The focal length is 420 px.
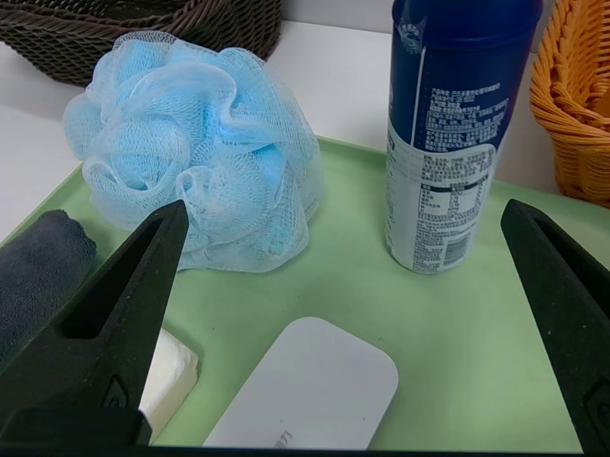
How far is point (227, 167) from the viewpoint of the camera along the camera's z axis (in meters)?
0.197

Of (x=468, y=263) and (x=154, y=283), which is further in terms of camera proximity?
(x=468, y=263)

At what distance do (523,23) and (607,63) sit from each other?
0.795 ft

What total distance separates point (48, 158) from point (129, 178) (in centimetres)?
24.5

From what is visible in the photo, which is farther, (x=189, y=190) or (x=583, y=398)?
(x=189, y=190)

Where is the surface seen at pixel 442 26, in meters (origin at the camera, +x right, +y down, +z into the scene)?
(0.041, -0.060, 0.123)

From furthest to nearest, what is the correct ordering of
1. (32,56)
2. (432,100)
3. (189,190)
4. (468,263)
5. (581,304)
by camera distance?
(32,56) → (468,263) → (189,190) → (432,100) → (581,304)

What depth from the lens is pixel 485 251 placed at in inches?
9.86

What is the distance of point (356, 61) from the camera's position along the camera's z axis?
0.391 meters

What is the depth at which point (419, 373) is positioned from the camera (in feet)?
0.694

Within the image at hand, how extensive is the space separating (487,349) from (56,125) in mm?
415

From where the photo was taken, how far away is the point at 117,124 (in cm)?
18.1

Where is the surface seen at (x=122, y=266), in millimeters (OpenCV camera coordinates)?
(-43, 9, 97)

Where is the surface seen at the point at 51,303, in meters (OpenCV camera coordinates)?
(-0.148, 0.044, 0.240)

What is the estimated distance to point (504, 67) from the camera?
0.430ft

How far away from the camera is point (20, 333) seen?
229 mm

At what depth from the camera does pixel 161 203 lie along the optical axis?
0.603ft

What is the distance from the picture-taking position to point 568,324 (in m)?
0.091

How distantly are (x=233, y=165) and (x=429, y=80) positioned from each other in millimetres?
100

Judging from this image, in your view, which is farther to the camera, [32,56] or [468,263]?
[32,56]

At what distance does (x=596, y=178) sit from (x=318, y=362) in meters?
0.173

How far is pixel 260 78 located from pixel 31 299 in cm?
17.6

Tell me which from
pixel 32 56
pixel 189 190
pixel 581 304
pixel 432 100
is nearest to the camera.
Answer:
pixel 581 304
